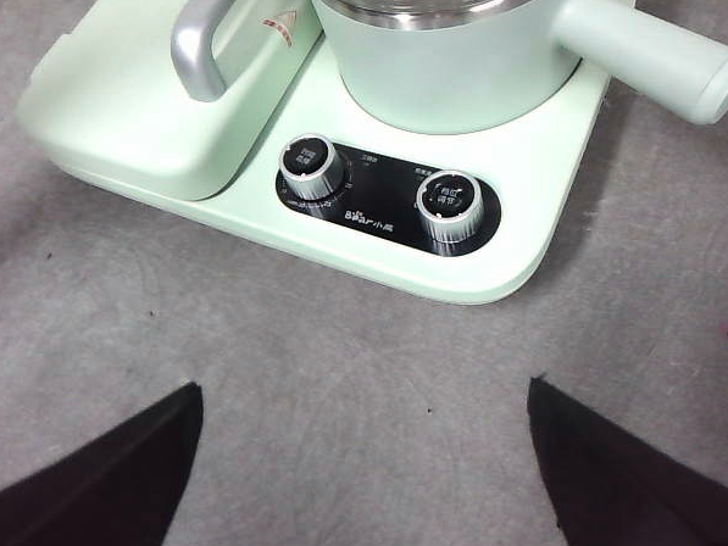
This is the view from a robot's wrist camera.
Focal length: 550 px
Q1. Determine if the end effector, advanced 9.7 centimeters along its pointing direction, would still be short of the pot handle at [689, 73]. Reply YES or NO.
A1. YES

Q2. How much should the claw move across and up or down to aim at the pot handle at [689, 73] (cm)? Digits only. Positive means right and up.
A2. 13.7, 6.4

